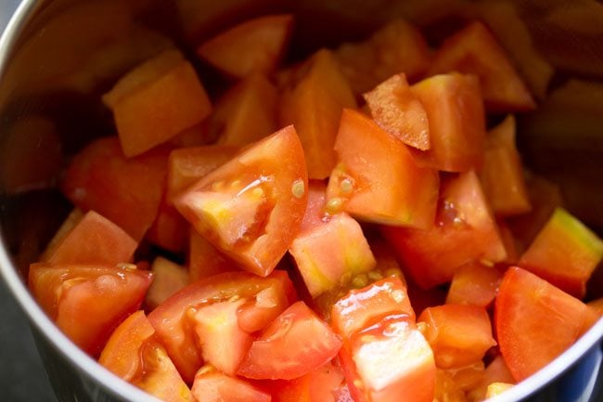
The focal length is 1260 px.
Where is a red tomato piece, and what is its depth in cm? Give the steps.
Pixel: (252, 202)
Edges: (219, 249), (297, 137)
Apparent size = √((297 − 219)² + (249 − 137)²) = 136 px
Actual size ≈ 3.2 cm
Distance = focal length × actual size ÷ apparent size = 1260 × 3.2 ÷ 136 = 29.6 cm
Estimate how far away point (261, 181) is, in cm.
29.9
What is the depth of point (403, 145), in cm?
30.5
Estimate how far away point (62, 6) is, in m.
0.302
